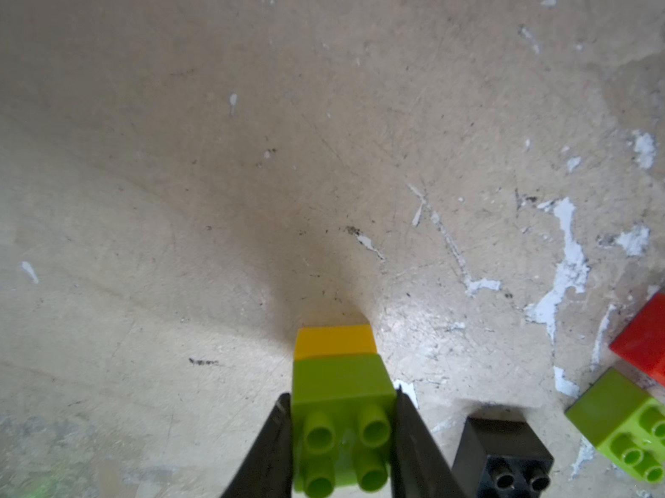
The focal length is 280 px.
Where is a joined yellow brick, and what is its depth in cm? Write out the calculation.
Position in the image: (334, 341)
Endpoints: (296, 344), (374, 338)
Apparent size = sqrt((374 - 296)^2 + (344 - 338)^2) = 78 px
Real size: about 3.1 cm
Distance = focal length * real size / apparent size = 280 * 3.1 / 78 = 11.1 cm
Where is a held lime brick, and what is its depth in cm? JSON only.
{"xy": [342, 439], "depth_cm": 8.4}
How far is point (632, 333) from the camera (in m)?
0.127
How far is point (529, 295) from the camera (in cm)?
12.5
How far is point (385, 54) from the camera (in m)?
0.099
